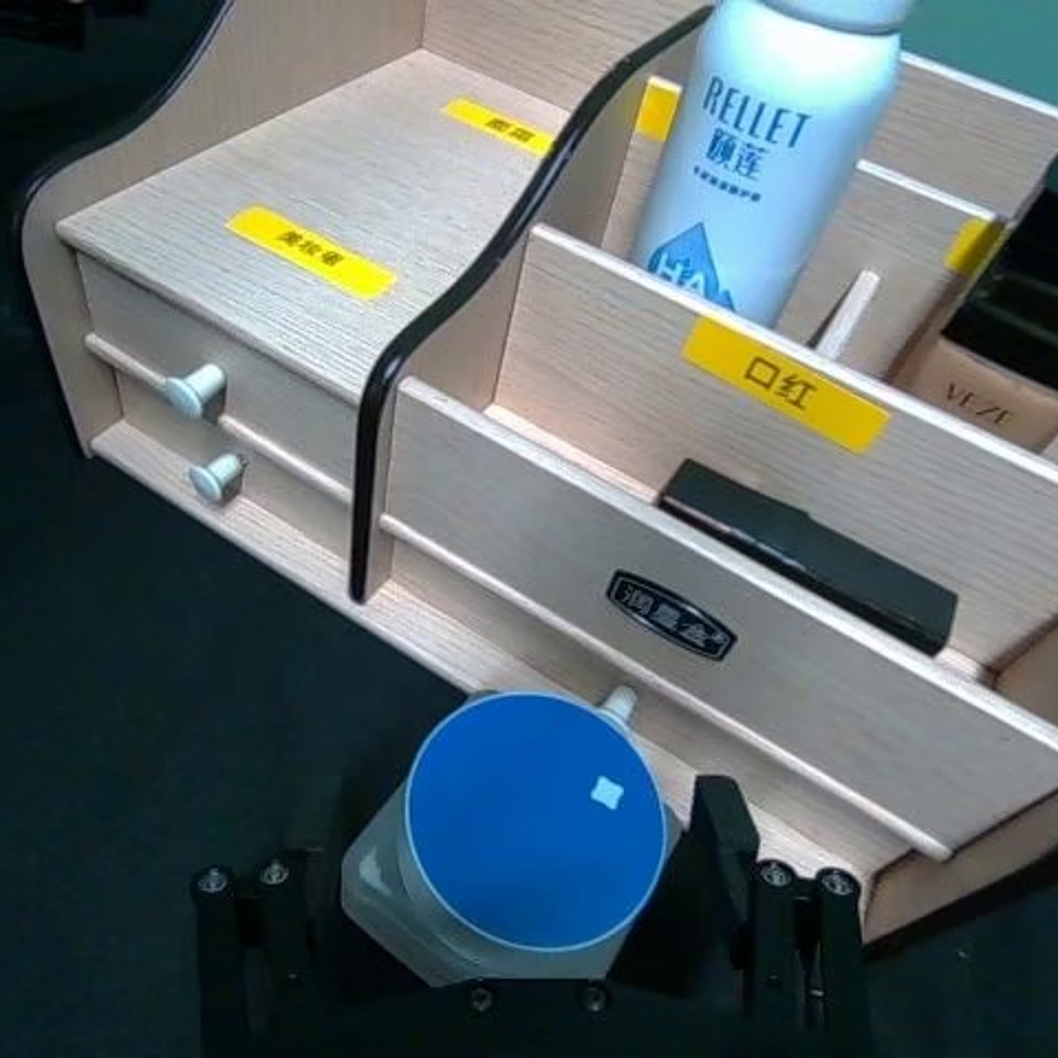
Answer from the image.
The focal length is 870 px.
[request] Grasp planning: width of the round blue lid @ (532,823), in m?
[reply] 0.052 meters
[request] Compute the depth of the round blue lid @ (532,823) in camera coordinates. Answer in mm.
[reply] 173 millimeters
